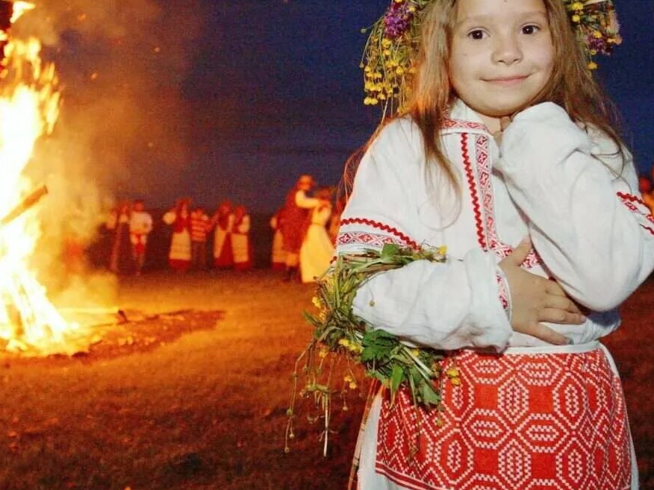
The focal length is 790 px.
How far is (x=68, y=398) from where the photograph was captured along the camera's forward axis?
826cm

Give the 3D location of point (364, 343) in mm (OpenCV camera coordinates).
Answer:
(93, 251, 2025)

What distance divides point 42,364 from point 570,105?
8998mm

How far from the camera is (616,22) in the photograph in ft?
7.73

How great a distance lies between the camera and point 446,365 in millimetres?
2030

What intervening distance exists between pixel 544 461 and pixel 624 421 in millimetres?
328

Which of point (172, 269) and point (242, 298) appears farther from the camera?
point (172, 269)

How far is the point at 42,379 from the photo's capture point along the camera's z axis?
29.7ft

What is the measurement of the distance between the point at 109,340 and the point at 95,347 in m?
0.62

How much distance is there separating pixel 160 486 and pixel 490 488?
4383 mm

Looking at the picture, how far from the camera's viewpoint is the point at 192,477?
5.98m

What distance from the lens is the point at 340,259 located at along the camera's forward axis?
2.06m

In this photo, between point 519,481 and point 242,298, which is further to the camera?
point 242,298

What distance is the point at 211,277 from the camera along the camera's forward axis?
876 inches

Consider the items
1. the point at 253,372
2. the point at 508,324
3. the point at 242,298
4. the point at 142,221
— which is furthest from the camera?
the point at 142,221

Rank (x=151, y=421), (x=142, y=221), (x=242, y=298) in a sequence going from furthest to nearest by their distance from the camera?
1. (x=142, y=221)
2. (x=242, y=298)
3. (x=151, y=421)

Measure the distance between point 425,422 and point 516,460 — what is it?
0.24 meters

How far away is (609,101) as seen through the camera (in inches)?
91.7

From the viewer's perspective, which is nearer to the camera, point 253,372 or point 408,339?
point 408,339

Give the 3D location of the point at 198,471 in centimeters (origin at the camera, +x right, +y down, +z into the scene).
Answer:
(-100, 175, 609)

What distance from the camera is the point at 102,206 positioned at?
2450 centimetres

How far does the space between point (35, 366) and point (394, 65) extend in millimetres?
8503

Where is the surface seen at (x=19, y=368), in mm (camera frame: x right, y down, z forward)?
(-3772, 1518, 9544)
